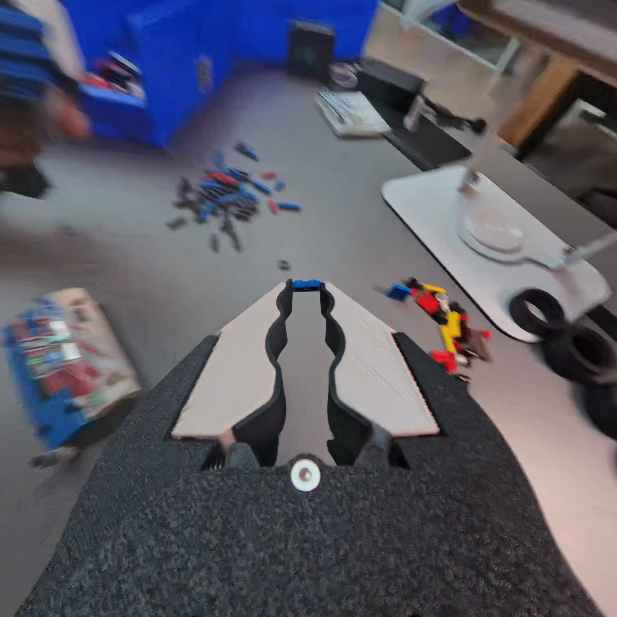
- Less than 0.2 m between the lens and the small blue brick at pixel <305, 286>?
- Yes
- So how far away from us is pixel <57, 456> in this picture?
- The range from the camera to pixel <57, 456> is 0.133 m.
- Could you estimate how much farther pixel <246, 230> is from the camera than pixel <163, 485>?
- Behind pixel <163, 485>, at a greater camera distance, sits pixel <246, 230>, by 0.193 m.
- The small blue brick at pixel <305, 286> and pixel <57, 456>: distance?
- The direct distance between the small blue brick at pixel <305, 286> and pixel <57, 456> works out to 0.155 m.
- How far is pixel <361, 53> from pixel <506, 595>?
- The straight-line distance between pixel <361, 53> and pixel <506, 595> is 0.740 m.
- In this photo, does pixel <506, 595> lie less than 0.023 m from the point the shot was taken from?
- No
